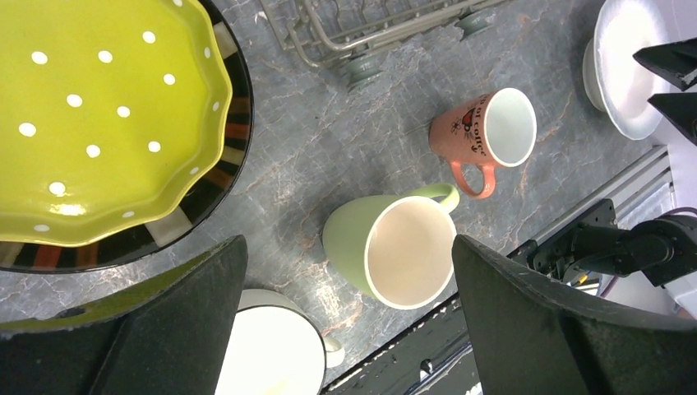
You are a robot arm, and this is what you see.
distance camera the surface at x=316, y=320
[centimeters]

33.0 cm

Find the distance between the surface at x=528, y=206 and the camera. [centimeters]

46.1 cm

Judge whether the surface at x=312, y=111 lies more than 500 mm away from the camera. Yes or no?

no

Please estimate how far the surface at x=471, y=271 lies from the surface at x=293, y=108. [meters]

0.234 m

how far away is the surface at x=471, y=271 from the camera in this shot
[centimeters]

12.5 cm

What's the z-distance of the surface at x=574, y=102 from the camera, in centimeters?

50.0 cm

